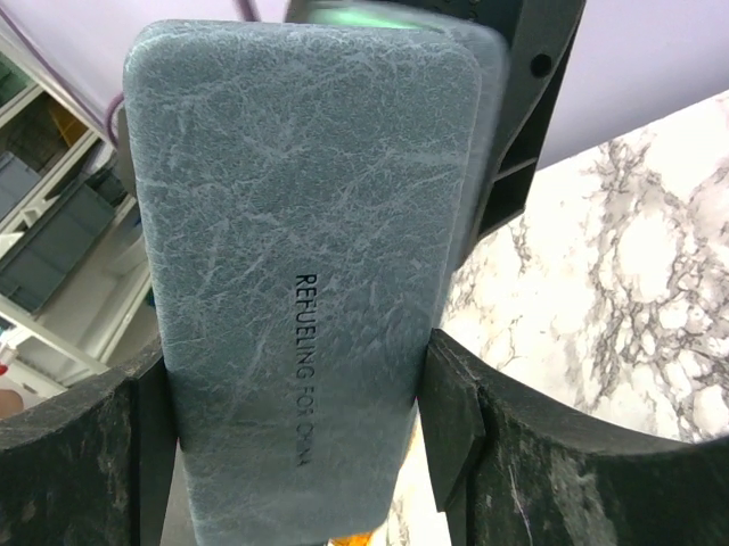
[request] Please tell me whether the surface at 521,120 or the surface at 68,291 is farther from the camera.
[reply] surface at 68,291
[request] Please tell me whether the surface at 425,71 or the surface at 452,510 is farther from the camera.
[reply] surface at 452,510
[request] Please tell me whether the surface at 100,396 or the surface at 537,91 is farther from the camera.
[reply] surface at 537,91
